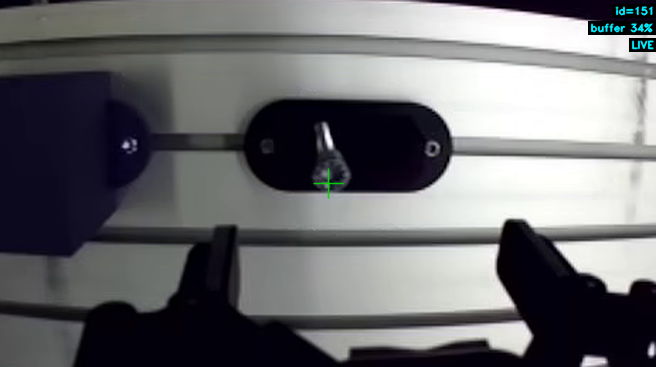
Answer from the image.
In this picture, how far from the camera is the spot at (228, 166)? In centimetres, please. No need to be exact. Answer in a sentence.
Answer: The camera is 27 centimeters from the spot at (228, 166).
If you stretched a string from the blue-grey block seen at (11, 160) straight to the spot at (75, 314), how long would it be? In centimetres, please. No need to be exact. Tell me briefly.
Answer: Straight line: 13 centimeters.
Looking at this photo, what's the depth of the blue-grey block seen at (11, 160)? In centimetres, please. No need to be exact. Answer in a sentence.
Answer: That's 19 centimeters.
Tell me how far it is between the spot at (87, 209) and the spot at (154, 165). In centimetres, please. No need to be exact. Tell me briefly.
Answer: Estimated: 5 centimeters.
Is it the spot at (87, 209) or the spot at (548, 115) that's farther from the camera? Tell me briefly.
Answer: the spot at (548, 115)
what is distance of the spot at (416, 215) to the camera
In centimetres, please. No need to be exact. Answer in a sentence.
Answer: I'd say 29 centimeters.
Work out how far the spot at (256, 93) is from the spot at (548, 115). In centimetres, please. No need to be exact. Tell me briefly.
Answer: Around 16 centimeters, point to point.
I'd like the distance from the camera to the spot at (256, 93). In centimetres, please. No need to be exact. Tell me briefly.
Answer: 27 centimeters, roughly.
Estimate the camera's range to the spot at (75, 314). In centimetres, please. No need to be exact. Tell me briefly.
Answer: Maybe 29 centimeters.
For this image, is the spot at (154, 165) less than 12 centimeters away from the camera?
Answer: No
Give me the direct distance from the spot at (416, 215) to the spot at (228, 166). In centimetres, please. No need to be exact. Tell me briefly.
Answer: About 10 centimeters apart.
